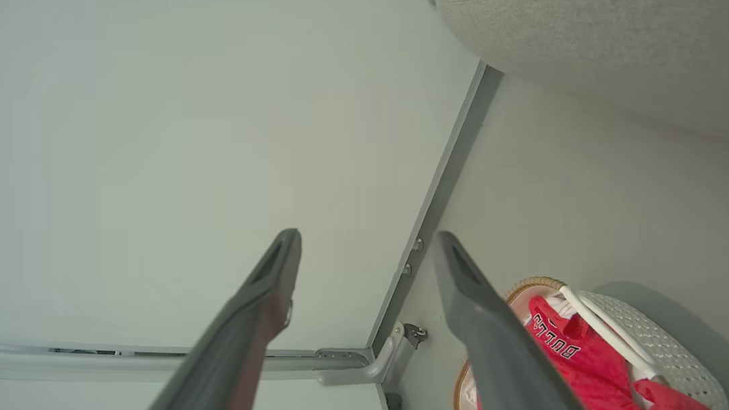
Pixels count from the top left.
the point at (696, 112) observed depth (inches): 9.0
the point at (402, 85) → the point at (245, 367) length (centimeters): 68.3
